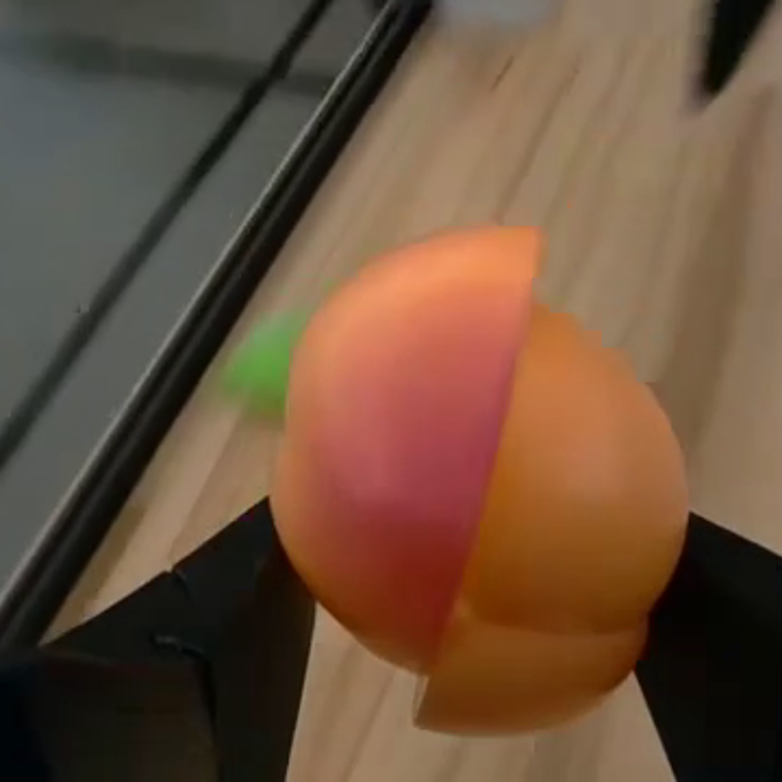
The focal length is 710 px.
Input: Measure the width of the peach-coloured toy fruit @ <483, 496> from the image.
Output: 0.044 m
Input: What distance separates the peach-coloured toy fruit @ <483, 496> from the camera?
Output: 0.072 m
